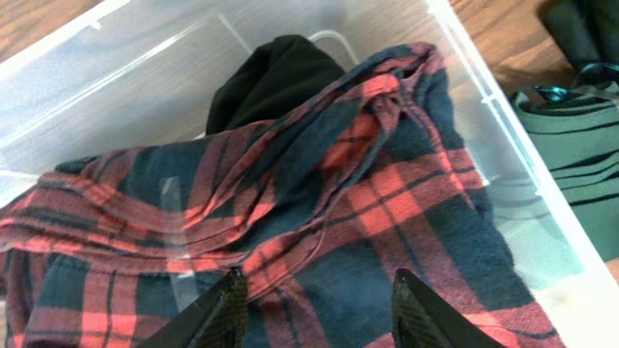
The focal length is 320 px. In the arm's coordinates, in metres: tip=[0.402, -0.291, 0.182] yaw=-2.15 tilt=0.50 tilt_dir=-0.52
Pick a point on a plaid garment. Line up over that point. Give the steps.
Plaid garment: pixel (332, 196)
Spot straight below the gripper: (313, 246)
Offset right in the picture ≈ 0.008 m
Offset up in the picture ≈ 0.026 m
Picture right, in the arm's axes = (cos(yaw), sin(yaw)) = (cos(-2.15), sin(-2.15)) = (-0.547, -0.837)
Picture up, in the arm's axes = (-sin(yaw), cos(yaw)) = (0.837, -0.547)
Move = offset right × picture right + offset up × picture up = 0.008 × (-0.547, -0.837) + 0.026 × (0.837, -0.547) = (0.017, -0.021) m
Goal = tip + move = (0.402, -0.291) + (0.017, -0.021) = (0.419, -0.312) m
Distance to move = √(0.017² + (-0.021)²) = 0.027 m
Already lined up (within 0.02 m)? 0.027 ≥ 0.02, so no
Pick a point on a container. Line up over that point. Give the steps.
Container: pixel (108, 88)
Spot straight below the gripper: (313, 246)
Offset right in the picture ≈ -0.133 m
Offset up in the picture ≈ 0.091 m
Picture right, in the arm's axes = (cos(yaw), sin(yaw)) = (cos(-2.15), sin(-2.15)) = (-0.547, -0.837)
Picture up, in the arm's axes = (-sin(yaw), cos(yaw)) = (0.837, -0.547)
Move = offset right × picture right + offset up × picture up = -0.133 × (-0.547, -0.837) + 0.091 × (0.837, -0.547) = (0.149, 0.062) m
Goal = tip + move = (0.402, -0.291) + (0.149, 0.062) = (0.551, -0.229) m
Distance to move = √(0.149² + 0.062²) = 0.161 m
Already lined up (within 0.02 m)? 0.161 ≥ 0.02, so no
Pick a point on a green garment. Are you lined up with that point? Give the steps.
Green garment: pixel (571, 126)
Spot straight below the gripper: (313, 246)
Offset right in the picture ≈ 0.171 m
Offset up in the picture ≈ 0.073 m
Picture right, in the arm's axes = (cos(yaw), sin(yaw)) = (cos(-2.15), sin(-2.15)) = (-0.547, -0.837)
Picture up, in the arm's axes = (-sin(yaw), cos(yaw)) = (0.837, -0.547)
Move = offset right × picture right + offset up × picture up = 0.171 × (-0.547, -0.837) + 0.073 × (0.837, -0.547) = (-0.032, -0.183) m
Goal = tip + move = (0.402, -0.291) + (-0.032, -0.183) = (0.370, -0.474) m
Distance to move = √((-0.032)² + (-0.183)²) = 0.186 m
Lined up (within 0.02 m)? 0.186 ≥ 0.02, so no
